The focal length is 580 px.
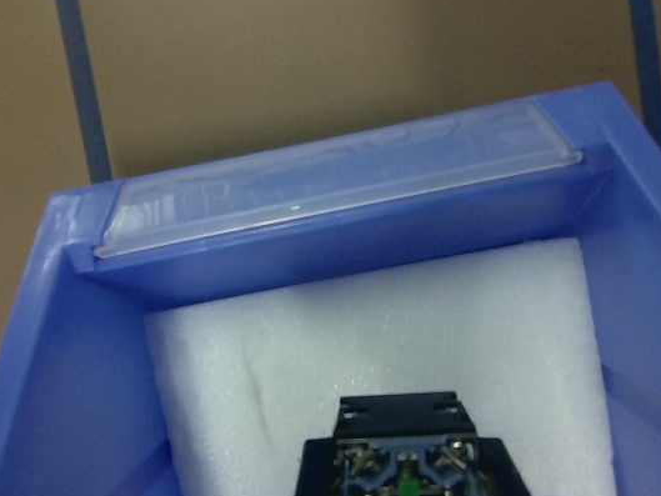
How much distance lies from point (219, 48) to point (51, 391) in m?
0.157

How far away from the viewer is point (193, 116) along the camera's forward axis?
0.846ft

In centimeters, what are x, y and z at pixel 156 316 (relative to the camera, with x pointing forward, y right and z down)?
(23.3, -6.9, 2.7)

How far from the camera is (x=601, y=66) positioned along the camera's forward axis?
244 mm

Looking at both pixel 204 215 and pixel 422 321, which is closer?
pixel 204 215

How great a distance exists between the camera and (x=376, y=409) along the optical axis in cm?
15.3

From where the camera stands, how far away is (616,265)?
18.9cm

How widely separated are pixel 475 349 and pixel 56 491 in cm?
14.8

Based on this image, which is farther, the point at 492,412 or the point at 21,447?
the point at 492,412

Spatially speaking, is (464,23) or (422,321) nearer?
(422,321)

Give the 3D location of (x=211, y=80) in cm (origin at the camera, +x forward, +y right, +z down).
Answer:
(25.7, -5.1, -7.3)

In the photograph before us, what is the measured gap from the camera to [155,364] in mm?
233

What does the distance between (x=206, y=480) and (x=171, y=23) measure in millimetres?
193

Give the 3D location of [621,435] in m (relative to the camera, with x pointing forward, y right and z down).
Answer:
(0.208, 0.108, 0.070)

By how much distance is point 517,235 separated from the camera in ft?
0.719

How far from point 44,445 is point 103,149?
0.460 feet

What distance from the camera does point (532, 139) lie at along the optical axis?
0.187m

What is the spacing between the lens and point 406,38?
25.0cm

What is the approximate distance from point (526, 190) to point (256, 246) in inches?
3.57

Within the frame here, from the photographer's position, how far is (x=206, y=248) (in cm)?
19.2

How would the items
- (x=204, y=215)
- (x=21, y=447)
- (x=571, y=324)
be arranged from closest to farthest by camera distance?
(x=21, y=447) → (x=204, y=215) → (x=571, y=324)

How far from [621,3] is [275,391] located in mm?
217

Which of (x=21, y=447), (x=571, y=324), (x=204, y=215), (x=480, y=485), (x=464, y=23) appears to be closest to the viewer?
(x=480, y=485)
